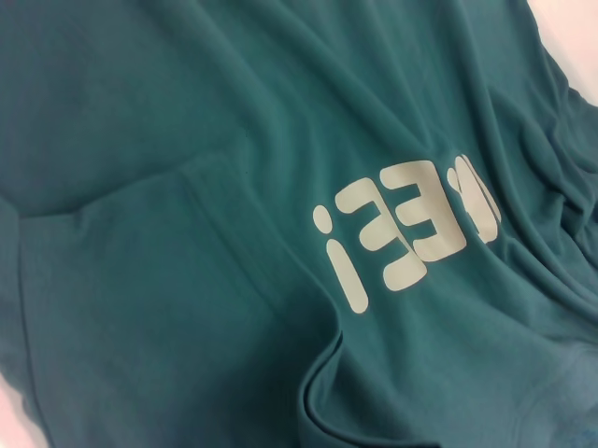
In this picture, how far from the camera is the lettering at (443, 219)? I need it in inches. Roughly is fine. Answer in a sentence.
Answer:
The lettering at (443, 219) lies at roughly 12 inches from the camera.
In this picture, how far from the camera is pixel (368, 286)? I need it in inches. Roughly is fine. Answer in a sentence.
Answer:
Pixel (368, 286) lies at roughly 10 inches from the camera.
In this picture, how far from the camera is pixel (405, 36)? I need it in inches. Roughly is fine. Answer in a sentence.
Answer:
Pixel (405, 36) lies at roughly 14 inches from the camera.
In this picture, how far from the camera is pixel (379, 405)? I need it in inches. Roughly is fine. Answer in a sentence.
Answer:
Pixel (379, 405) lies at roughly 9 inches from the camera.
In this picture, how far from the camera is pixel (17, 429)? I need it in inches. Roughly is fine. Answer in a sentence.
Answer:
Pixel (17, 429) lies at roughly 7 inches from the camera.
